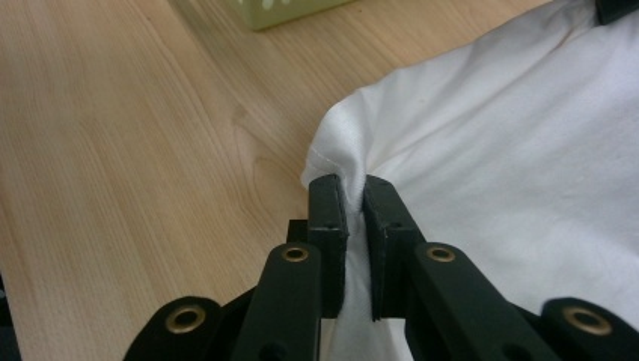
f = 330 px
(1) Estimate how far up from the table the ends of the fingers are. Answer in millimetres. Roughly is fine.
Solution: 63 millimeters
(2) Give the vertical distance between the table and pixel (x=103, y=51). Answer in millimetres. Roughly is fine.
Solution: 0 millimeters
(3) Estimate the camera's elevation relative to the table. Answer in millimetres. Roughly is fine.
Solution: 163 millimeters
